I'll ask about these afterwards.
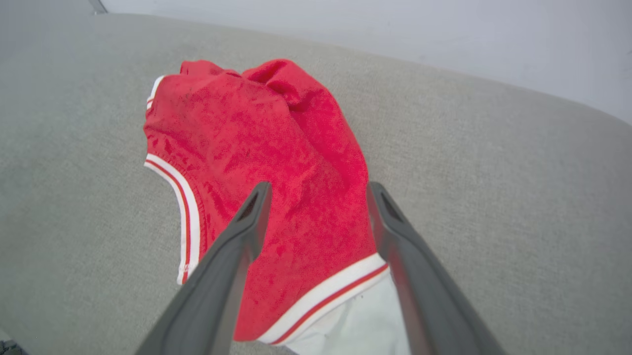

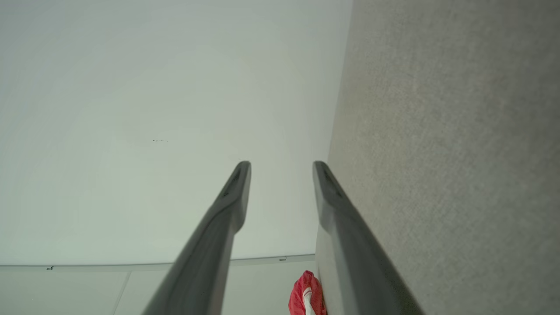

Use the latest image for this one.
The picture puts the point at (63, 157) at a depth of 28.0in.
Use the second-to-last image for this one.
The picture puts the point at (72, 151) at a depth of 10.8in.
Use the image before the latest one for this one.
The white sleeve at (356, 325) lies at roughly 6.8in from the camera.
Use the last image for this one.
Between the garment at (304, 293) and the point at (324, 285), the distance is 2.4in.
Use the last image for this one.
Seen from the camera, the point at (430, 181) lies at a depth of 6.3in.
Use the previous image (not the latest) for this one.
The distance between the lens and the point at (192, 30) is 17.1in.
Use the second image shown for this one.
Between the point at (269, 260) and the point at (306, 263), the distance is 7.7in.
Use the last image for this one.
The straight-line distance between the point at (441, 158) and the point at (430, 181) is 0.8in.
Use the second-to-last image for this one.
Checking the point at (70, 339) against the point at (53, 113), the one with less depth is the point at (70, 339).
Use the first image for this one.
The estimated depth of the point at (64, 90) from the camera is 13.3in.
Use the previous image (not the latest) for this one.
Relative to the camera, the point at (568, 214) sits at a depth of 8.6in.
